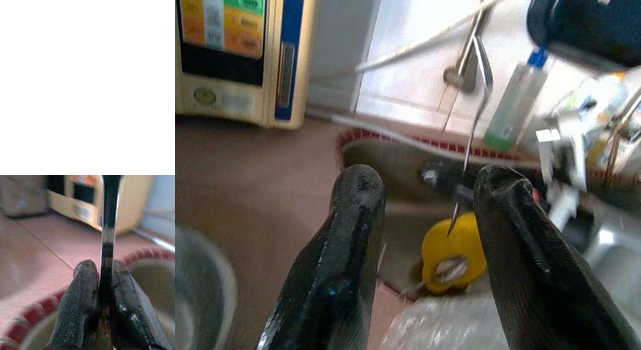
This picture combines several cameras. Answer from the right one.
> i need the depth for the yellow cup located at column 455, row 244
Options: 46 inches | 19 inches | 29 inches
19 inches
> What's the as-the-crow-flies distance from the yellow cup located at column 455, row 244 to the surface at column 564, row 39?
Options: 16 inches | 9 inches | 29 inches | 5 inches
16 inches
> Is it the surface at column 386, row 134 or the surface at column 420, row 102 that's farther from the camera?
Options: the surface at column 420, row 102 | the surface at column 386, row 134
the surface at column 420, row 102
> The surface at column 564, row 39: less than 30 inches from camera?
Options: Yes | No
Yes
